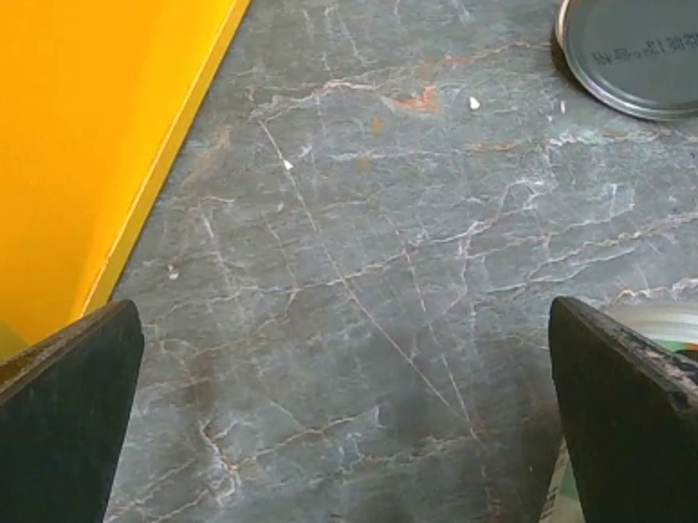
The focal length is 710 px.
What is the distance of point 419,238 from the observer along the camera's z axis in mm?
229

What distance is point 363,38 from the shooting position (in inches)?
10.49

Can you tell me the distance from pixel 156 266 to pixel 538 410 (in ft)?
0.405

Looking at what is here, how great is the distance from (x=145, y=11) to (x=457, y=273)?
14.4cm

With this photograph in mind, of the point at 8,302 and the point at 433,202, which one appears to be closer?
the point at 8,302

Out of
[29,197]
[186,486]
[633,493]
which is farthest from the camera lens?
[29,197]

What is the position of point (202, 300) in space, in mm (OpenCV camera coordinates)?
(-45, 12, 216)

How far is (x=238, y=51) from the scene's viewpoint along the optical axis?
26.0cm

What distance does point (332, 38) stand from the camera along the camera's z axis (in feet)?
0.872

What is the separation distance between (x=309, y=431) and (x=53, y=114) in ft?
0.427

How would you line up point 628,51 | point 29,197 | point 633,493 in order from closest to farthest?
point 633,493 → point 29,197 → point 628,51

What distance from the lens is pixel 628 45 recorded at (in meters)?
0.231

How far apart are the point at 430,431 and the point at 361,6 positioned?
167 millimetres

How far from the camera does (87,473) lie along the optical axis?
121 mm

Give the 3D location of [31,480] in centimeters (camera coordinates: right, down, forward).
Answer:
(-4.5, 3.1, 10.1)

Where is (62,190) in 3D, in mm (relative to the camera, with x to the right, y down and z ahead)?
(-88, -22, 214)

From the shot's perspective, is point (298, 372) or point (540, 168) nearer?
point (298, 372)

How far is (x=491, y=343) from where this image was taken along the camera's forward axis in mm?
215

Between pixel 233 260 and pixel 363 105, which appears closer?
pixel 233 260

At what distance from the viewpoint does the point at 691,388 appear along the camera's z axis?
9.5 cm

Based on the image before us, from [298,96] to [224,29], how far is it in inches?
1.41

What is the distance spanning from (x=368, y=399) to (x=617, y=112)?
0.470 feet

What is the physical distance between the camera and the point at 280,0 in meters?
0.273
